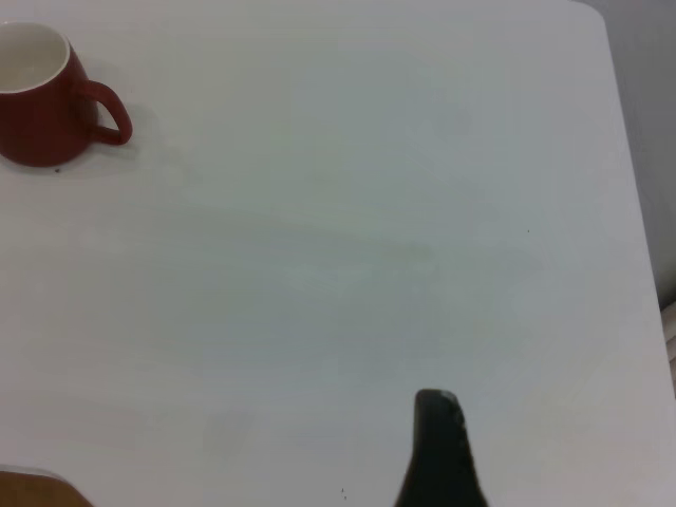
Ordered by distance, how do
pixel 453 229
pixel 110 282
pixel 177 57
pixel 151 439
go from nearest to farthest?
pixel 151 439 → pixel 110 282 → pixel 453 229 → pixel 177 57

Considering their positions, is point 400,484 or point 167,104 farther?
point 167,104

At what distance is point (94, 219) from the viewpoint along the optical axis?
0.535 metres

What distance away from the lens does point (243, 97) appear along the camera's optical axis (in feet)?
2.012

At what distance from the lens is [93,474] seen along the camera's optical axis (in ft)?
1.441

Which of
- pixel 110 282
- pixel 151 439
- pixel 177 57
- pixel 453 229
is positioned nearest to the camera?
pixel 151 439

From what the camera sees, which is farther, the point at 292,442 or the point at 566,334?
the point at 566,334

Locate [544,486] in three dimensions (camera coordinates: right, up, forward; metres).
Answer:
(0.151, -0.162, 0.461)

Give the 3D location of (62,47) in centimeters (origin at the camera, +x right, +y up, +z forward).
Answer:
(-20.6, 16.3, 49.7)

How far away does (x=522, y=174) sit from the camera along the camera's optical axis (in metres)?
0.597

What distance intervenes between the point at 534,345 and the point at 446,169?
0.180 m

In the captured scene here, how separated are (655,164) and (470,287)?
0.419m

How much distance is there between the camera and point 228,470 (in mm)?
448

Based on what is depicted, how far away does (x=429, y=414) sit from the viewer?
114 mm

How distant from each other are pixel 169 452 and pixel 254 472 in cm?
6.1

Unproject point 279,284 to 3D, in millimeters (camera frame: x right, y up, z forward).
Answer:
(-43, -21, 521)

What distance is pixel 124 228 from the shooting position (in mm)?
533

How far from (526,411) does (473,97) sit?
12.36 inches

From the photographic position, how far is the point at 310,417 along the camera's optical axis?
0.471 metres

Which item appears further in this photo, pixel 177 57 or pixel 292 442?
pixel 177 57

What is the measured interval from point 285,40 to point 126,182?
8.88 inches

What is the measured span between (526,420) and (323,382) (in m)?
0.154

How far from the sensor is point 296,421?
1.536ft
